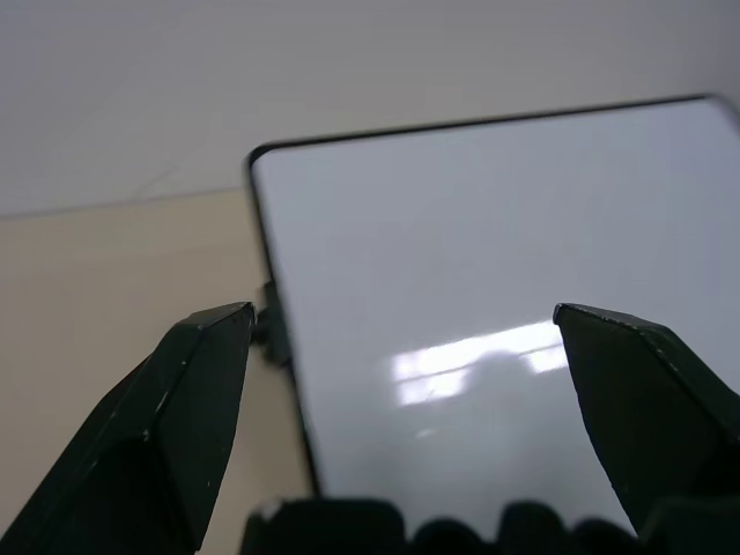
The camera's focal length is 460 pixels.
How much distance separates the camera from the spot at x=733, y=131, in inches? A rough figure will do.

10

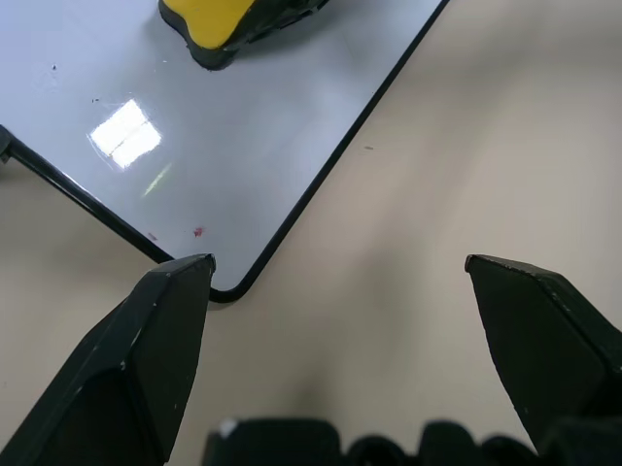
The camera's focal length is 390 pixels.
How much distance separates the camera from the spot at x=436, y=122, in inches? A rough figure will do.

8

